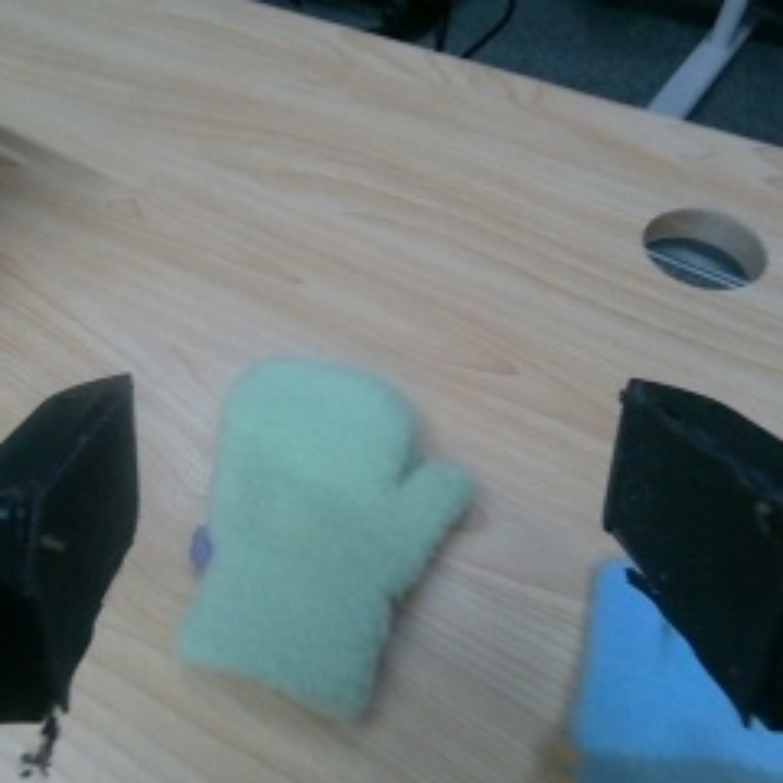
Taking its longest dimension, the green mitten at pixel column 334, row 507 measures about 10.2 centimeters.
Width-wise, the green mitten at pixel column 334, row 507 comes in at 7.0 centimeters.
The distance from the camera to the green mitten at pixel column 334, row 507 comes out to 22.4 centimeters.
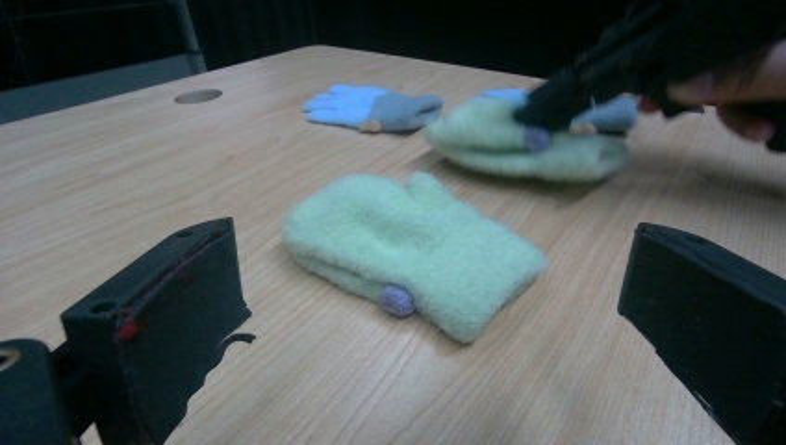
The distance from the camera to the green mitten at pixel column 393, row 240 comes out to 18.7 centimeters.
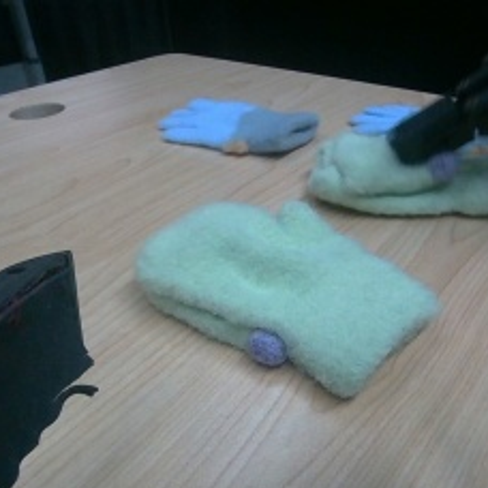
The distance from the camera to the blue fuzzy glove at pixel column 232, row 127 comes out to 35.2 centimeters.
